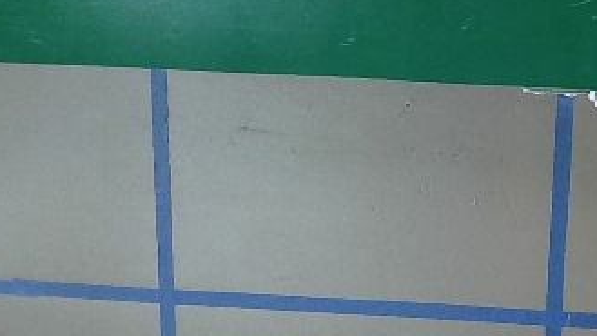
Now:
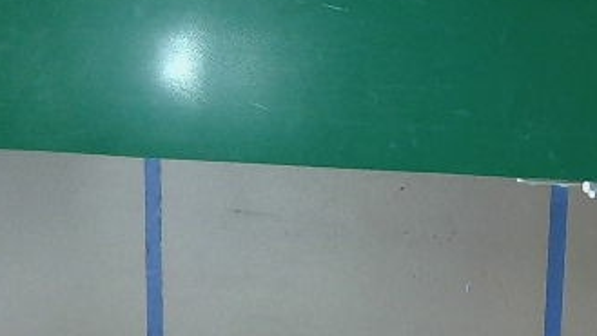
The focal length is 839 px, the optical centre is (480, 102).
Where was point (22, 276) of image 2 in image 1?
[33, 195]
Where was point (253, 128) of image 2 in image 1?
[259, 38]
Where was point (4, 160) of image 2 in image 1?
[11, 79]
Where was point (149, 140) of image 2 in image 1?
[156, 51]
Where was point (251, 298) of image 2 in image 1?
[259, 215]
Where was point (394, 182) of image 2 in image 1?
[400, 98]
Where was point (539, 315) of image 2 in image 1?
[544, 229]
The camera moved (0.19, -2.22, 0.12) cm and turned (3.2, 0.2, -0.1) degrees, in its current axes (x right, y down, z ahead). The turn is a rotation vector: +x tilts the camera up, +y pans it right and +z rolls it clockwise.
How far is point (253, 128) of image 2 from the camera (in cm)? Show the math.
Match in image 1: (259, 38)
Lens distortion: small
With the camera's turn undone = (259, 38) rotated by (-3.2, -0.2, 0.1) degrees = (257, 85)
Disparity in y = 85 - 128 = -43 px
Pixels from centre = 85 - 102 = -17 px
Depth = (focal length * move down - pixels from centre * move ahead) / disparity = (839 * (-2.22) - (-17) * 0.12) / (-43) = (-1862.58 - (-2.04)) / (-43) = -1860.54 / (-43) = 43.3 cm
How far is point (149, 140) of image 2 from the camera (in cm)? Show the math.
Match in image 1: (156, 51)
Lens distortion: small
With the camera's turn undone = (156, 51) rotated by (-3.2, -0.2, 0.1) degrees = (153, 97)
Disparity in y = 97 - 140 = -43 px
Pixels from centre = 97 - 102 = -5 px
Depth = (focal length * move down - pixels from centre * move ahead) / disparity = (839 * (-2.22) - (-5) * 0.12) / (-43) = (-1862.58 - (-0.6)) / (-43) = -1861.98 / (-43) = 43.3 cm
